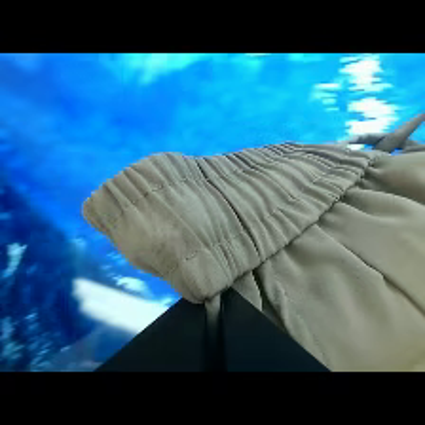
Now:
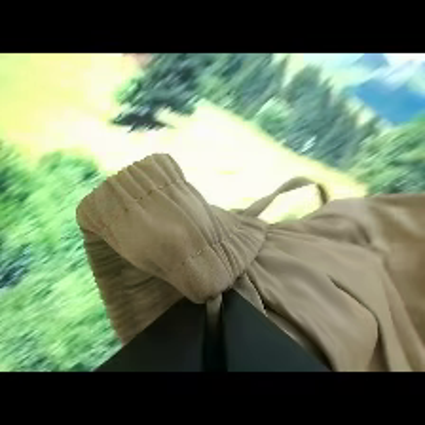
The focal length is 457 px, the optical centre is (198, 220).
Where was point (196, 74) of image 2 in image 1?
out of view
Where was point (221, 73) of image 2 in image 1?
out of view
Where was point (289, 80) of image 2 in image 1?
out of view
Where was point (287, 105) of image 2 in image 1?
out of view
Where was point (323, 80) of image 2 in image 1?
out of view
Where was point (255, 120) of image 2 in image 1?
out of view
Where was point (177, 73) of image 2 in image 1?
out of view
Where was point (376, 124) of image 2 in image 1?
out of view
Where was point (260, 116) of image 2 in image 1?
out of view
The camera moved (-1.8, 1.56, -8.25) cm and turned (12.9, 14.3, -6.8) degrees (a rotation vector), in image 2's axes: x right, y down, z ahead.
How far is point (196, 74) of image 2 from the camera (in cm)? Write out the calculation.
Match in image 1: out of view, so can't triangulate
Depth ≈ 42.3 cm
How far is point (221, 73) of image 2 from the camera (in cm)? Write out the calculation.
Match in image 1: out of view, so can't triangulate
Depth ≈ 42.3 cm
